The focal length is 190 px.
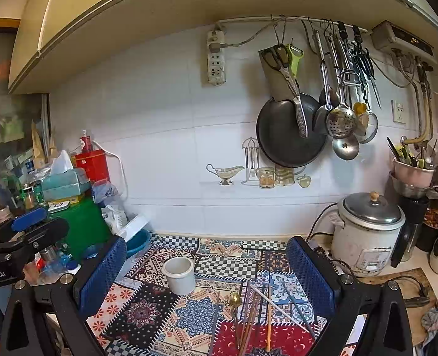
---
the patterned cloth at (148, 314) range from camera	405 millimeters
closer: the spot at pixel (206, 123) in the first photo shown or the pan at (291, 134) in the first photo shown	The pan at (291, 134) in the first photo shown
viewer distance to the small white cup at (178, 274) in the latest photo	462 millimeters
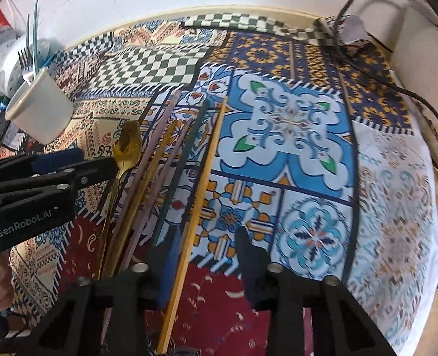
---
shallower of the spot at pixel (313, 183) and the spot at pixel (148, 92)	The spot at pixel (313, 183)
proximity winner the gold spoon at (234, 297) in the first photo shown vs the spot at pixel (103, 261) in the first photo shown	The spot at pixel (103, 261) in the first photo shown
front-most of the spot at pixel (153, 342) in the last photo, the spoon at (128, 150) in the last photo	The spot at pixel (153, 342) in the last photo
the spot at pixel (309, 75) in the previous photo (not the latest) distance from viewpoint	518 millimeters
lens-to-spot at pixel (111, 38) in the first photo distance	465 millimeters
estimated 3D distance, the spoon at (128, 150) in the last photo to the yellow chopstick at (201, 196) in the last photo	81 millimeters
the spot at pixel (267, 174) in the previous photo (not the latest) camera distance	648 millimeters
